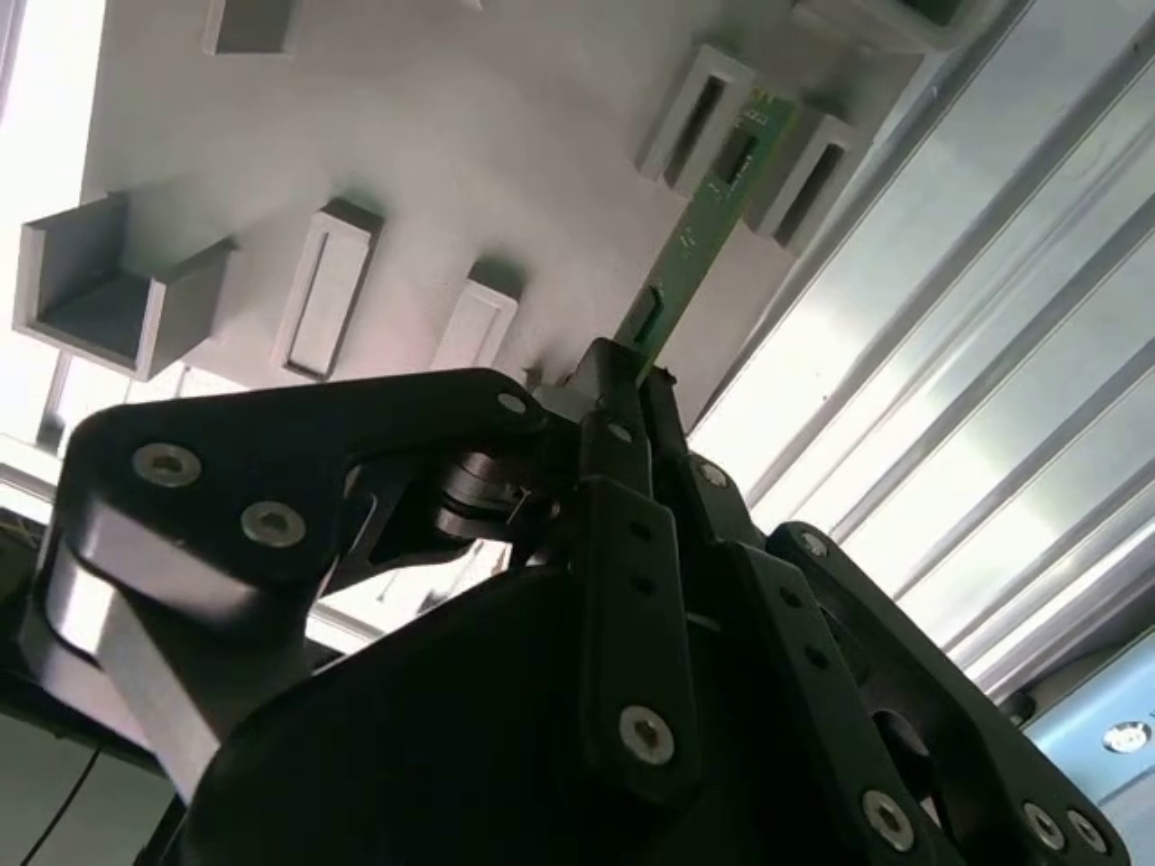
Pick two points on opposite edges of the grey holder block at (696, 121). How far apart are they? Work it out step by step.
True size ≈ 3.4 cm
Edges: (666, 178), (730, 59)
Size in the image = √((730 − 666)² + (178 − 59)²) = 135 px
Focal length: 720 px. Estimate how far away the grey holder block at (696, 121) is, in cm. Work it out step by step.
Distance from the camera = focal length × true size ÷ size in the image = 720 × 3.4 ÷ 135 = 18.1 cm
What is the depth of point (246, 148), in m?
0.208
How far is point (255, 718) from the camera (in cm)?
6.0
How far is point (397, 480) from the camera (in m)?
0.101
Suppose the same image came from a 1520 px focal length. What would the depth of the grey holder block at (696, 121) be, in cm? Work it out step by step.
Distance from the camera = focal length × true size ÷ size in the image = 1520 × 3.4 ÷ 135 = 38.3 cm
